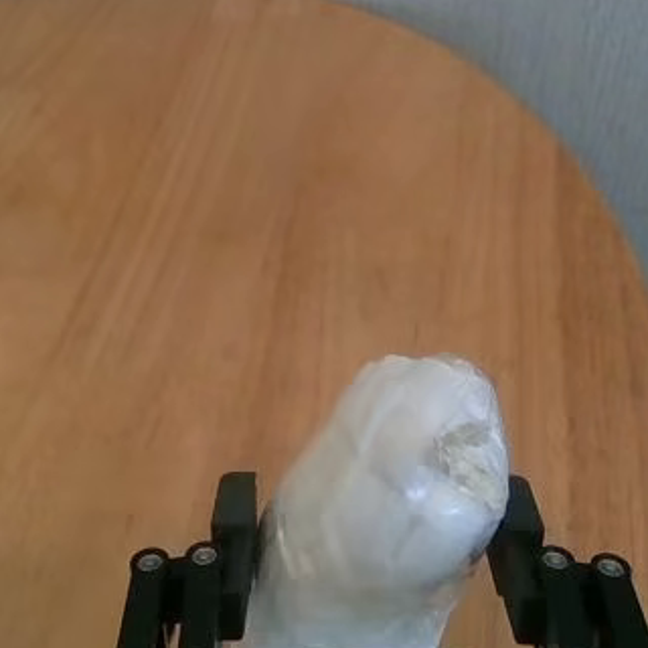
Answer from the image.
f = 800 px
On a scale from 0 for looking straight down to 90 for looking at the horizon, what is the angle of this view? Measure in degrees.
38 degrees
